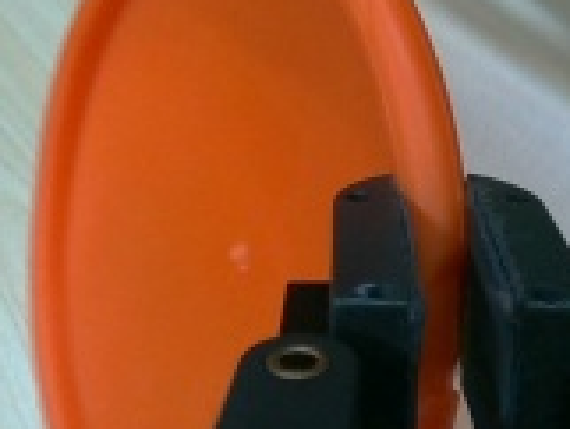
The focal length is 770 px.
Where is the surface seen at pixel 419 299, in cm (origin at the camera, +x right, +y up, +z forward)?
(1.3, -0.8, 7.5)

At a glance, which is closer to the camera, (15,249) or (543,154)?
(543,154)

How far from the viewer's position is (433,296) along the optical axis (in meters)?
0.090

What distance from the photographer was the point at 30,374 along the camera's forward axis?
0.217m

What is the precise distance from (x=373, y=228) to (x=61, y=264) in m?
0.139

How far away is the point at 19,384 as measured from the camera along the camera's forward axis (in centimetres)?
21.6

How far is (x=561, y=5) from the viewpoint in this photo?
203 millimetres

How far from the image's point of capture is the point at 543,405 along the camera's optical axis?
7.3cm

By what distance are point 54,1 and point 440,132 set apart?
21.4 centimetres

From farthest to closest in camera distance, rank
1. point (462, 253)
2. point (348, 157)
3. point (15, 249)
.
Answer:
point (15, 249)
point (348, 157)
point (462, 253)

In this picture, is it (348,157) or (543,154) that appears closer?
(348,157)

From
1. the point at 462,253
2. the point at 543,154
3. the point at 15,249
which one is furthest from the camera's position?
the point at 15,249

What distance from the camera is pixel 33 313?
0.680ft

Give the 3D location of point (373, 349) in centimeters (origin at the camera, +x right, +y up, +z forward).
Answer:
(0.9, -1.3, 7.5)

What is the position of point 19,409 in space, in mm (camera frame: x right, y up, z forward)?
(-70, -51, 213)

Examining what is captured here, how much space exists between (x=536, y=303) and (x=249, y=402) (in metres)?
0.028

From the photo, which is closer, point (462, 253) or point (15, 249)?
point (462, 253)

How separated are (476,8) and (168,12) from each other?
0.087 metres

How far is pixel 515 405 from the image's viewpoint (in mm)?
73

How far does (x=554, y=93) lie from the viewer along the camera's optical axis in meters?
0.194

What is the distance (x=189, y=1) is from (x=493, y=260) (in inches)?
4.75

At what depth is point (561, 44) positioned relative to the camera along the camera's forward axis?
0.198 m

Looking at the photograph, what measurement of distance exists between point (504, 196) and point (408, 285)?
0.083 feet
